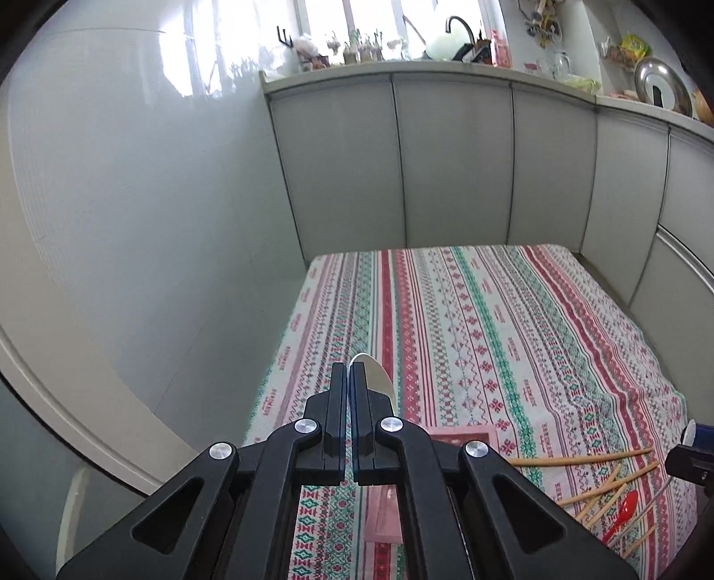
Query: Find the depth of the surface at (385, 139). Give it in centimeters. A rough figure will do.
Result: 76 cm
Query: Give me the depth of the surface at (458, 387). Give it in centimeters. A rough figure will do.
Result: 29 cm
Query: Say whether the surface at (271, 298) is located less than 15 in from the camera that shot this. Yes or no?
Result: No
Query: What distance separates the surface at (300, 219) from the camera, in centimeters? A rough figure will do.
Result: 97 cm
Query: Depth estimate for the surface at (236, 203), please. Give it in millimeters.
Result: 592 mm
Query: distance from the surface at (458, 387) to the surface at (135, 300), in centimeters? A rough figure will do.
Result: 45 cm
